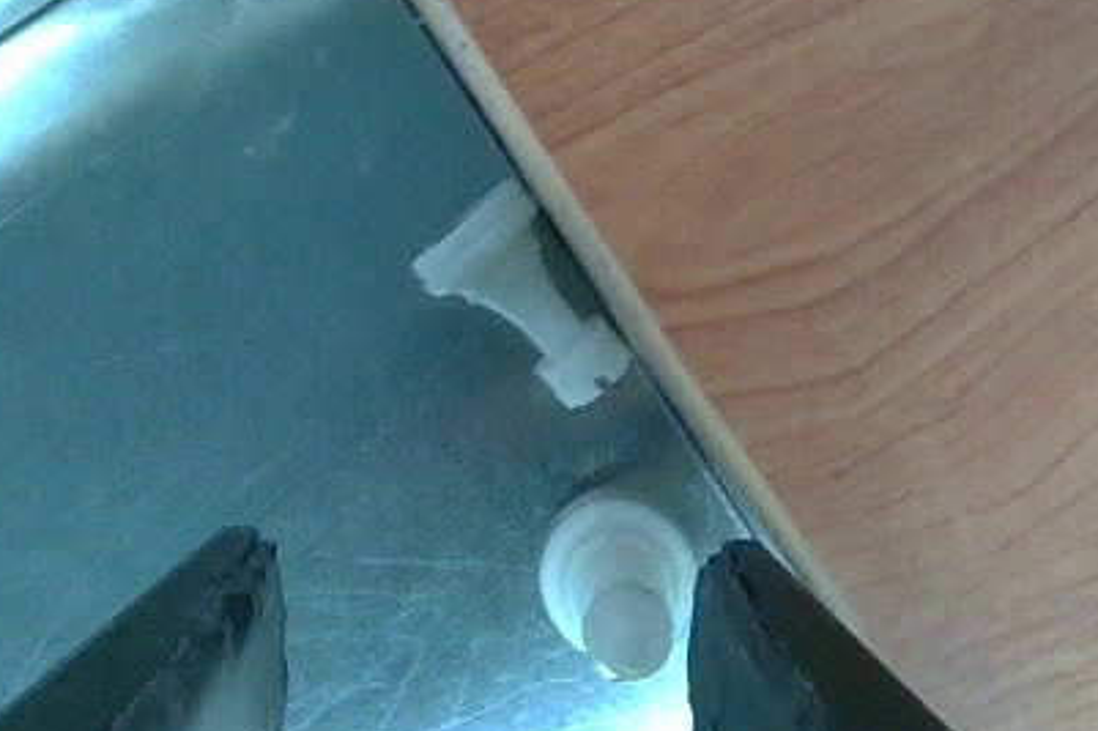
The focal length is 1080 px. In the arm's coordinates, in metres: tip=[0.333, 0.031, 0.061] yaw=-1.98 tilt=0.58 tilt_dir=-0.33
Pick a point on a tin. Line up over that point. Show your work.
Tin: at (17, 247)
Spot straight below the gripper: (520, 496)
Gap right in the image ≈ -0.071 m
Gap up in the image ≈ 0.035 m
Image right, in the arm's axes = (cos(yaw), sin(yaw)) = (cos(-1.98), sin(-1.98)) = (-0.398, -0.917)
Image up, in the arm's axes = (-sin(yaw), cos(yaw)) = (0.917, -0.398)
Move = gap right × image right + gap up × image up = -0.071 × (-0.398, -0.917) + 0.035 × (0.917, -0.398) = (0.060, 0.051) m
New position = tip + move = (0.333, 0.031) + (0.060, 0.051) = (0.393, 0.082) m
Distance to move = √(0.060² + 0.051²) = 0.079 m
Lined up to begin with (within 0.02 m)? 0.079 ≥ 0.02, so no
